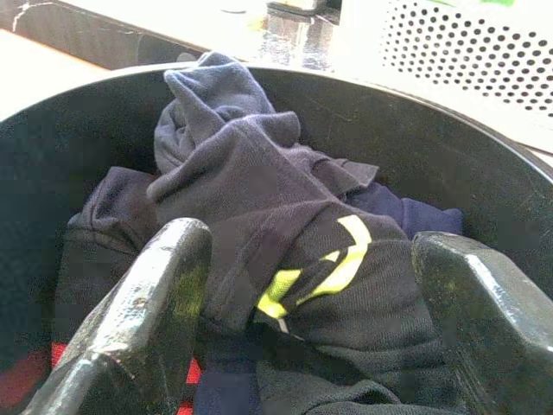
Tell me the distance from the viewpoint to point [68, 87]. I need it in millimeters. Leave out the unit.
184
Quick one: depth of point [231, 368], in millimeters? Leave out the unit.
165
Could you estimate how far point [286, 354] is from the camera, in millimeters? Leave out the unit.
156
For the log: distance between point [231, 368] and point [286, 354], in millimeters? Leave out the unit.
29
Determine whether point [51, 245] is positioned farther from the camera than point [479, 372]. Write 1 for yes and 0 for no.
1
